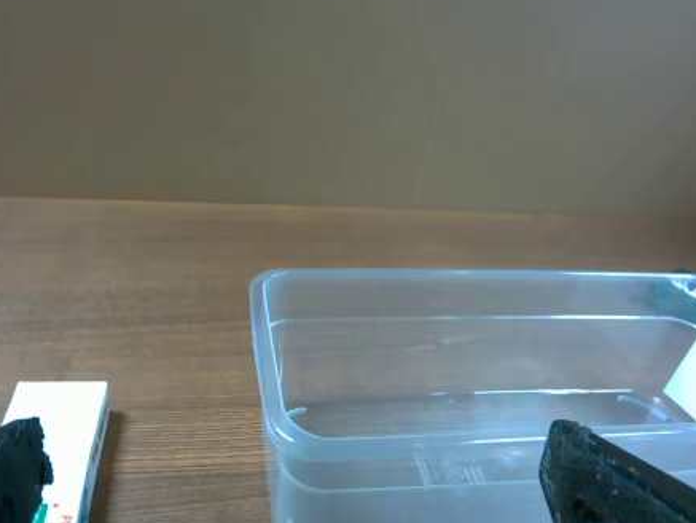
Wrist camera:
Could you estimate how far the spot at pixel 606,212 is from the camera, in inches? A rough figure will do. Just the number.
29

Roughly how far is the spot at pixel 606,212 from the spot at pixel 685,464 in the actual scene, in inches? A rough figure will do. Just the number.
21

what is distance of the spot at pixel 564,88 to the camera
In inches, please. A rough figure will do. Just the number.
25

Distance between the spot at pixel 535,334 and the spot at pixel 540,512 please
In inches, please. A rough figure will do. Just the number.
5

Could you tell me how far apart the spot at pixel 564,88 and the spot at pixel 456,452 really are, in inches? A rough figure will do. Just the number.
21

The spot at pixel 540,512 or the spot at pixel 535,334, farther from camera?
spot at pixel 535,334

